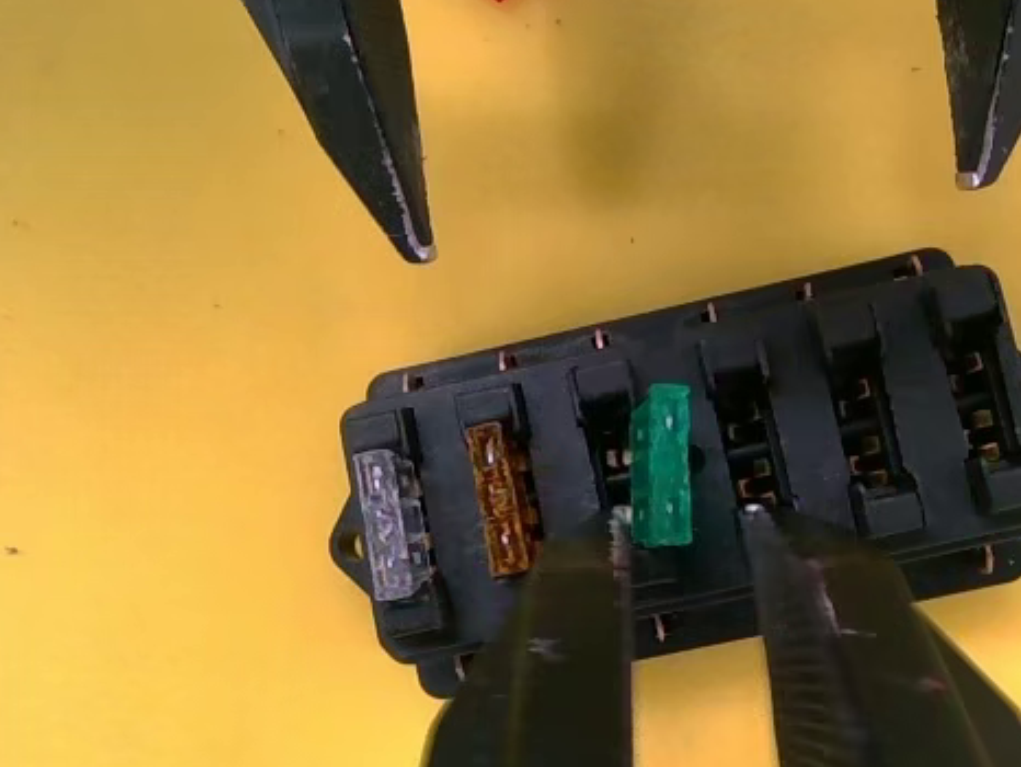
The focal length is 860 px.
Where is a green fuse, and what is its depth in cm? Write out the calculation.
Location: (664, 417)
Edges: (659, 384), (662, 544)
Size in pixels = sqrt((662 - 659)**2 + (544 - 384)**2) = 160 px
True size ~ 2.1 cm
Depth = focal length * true size / size in pixels = 860 * 2.1 / 160 = 11.3 cm
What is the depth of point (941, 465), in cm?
11.2
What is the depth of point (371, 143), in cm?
9.7
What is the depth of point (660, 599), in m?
0.116
